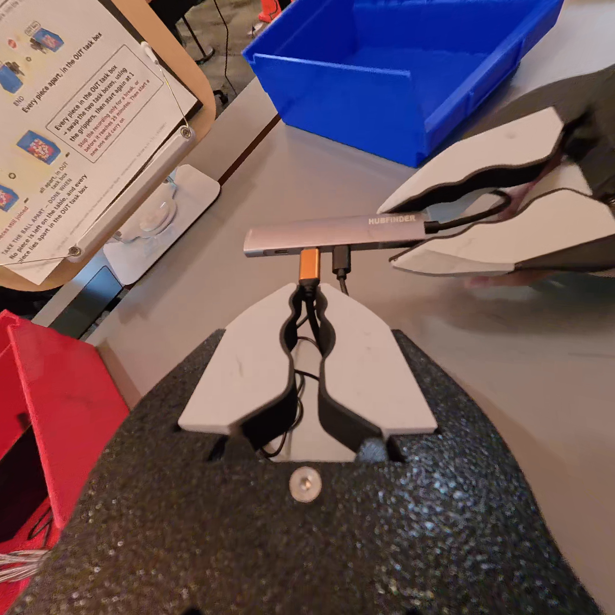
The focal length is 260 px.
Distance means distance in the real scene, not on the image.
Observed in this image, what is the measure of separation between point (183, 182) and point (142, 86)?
0.183m

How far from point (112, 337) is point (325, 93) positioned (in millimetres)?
429

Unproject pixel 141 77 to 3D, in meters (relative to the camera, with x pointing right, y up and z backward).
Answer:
(-0.189, 0.262, -0.294)

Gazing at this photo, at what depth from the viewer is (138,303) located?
1.266ft

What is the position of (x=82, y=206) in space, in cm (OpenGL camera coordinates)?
(-25.2, 11.3, -28.9)

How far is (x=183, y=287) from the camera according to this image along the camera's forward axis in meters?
0.363

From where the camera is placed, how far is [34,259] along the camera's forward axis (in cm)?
27.8

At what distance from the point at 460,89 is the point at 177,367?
1.127 feet

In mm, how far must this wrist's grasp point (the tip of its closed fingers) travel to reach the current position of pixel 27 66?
372

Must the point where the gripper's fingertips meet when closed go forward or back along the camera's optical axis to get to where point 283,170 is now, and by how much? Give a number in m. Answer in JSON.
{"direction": "forward", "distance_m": 0.243}

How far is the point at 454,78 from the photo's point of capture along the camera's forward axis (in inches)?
12.99

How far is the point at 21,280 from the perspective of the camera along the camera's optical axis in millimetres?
286

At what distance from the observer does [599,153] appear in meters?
0.119

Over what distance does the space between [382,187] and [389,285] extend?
0.428 ft

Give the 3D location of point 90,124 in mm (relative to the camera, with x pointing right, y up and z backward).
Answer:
(-236, 199, -281)

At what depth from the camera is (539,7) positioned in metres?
0.255

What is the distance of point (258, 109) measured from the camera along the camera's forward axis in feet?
1.592

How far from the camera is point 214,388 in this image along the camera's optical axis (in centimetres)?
7.2

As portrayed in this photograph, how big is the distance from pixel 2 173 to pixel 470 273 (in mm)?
427

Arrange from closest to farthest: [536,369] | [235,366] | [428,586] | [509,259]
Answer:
1. [428,586]
2. [235,366]
3. [509,259]
4. [536,369]

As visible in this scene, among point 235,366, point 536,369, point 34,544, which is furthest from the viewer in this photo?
point 34,544

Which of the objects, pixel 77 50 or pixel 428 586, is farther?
pixel 77 50

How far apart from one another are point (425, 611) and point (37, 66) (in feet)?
1.496

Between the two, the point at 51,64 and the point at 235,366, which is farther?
the point at 51,64

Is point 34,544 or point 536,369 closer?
point 536,369

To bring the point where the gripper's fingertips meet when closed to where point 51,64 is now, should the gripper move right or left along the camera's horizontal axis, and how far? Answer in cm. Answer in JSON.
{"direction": "left", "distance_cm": 25.8}

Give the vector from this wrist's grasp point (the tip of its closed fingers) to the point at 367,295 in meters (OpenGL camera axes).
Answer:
(0.061, 0.001, -0.114)
